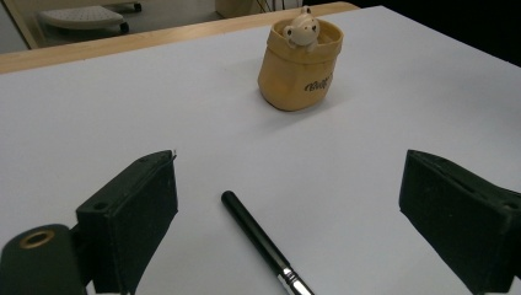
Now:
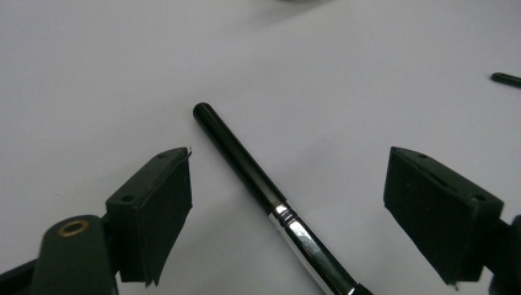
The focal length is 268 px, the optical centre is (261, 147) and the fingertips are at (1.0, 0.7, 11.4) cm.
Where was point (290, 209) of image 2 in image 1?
[293, 271]
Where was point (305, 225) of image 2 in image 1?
[304, 283]
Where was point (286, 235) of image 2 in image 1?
[291, 291]
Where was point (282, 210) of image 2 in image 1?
[287, 272]
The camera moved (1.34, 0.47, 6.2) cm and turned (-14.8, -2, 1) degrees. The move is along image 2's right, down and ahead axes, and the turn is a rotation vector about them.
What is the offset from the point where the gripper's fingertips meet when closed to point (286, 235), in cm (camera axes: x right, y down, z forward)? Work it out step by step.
In image 1: (291, 291)
Lens distortion: small
Without the rotation = (291, 291) rotated by (14.8, 2, -1) degrees = (299, 211)
Shift in y = 211 - 235 = -24 px
Pixels from centre = 211 - 147 = 64 px
Depth = (focal length * move down - pixels from centre * move ahead) / shift = (268 * 0.47 - 64 * 6.2) / (-24) = (125.96 - 396.8) / (-24) = -270.84 / (-24) = 11.3 cm
Right of the camera = (x - centre x) * depth / focal length = (286 - 261) * 11.3 / 268 = 1.1 cm
Down from the camera = (y - centre y) * depth / focal length = (235 - 147) * 11.3 / 268 = 3.7 cm
Offset = (right, down, depth) - fingertips = (1.1, 3.7, 11.3) - (1.0, 0.7, 11.4) = (0.1, 3.0, -0.1) cm
Would the fingertips close on that exact spot? no
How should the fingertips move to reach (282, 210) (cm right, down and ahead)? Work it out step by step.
In image 1: (287, 272)
Lens distortion: small, but the parallax is too slight for a reliable depth
Depth ~ 12.5 cm
Right of the camera = (x - centre x) * depth / focal length = (282 - 261) * 12.5 / 268 = 1.0 cm
Down from the camera = (y - centre y) * depth / focal length = (210 - 147) * 12.5 / 268 = 2.9 cm
Offset = (right, down, depth) - fingertips = (1.0, 2.9, 12.5) - (1.0, 0.7, 11.4) = (0.0, 2.2, 1.1) cm
Would the fingertips close on that exact spot? no
